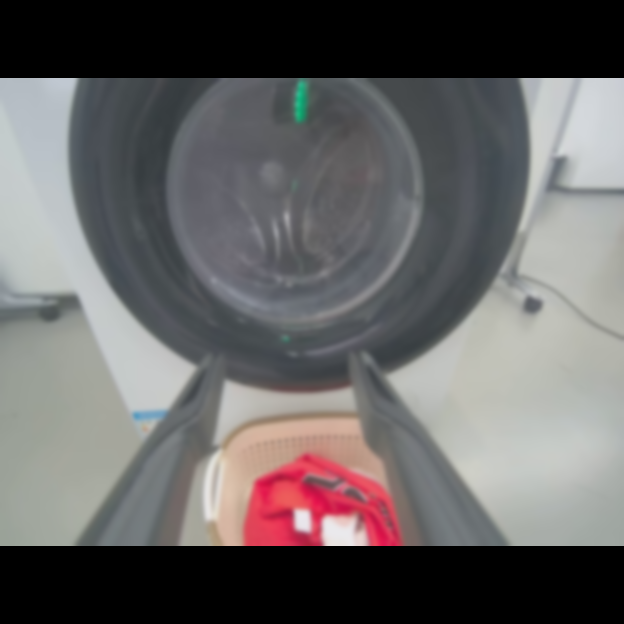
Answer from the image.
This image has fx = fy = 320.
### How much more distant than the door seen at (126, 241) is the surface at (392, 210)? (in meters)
0.070m

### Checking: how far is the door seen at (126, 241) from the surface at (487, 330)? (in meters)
0.985m

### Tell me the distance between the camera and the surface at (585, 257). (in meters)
1.539m

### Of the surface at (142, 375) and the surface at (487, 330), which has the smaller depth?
The surface at (142, 375)

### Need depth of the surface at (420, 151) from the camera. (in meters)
0.357m

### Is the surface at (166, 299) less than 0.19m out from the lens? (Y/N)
N

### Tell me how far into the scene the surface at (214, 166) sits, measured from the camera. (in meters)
0.380m

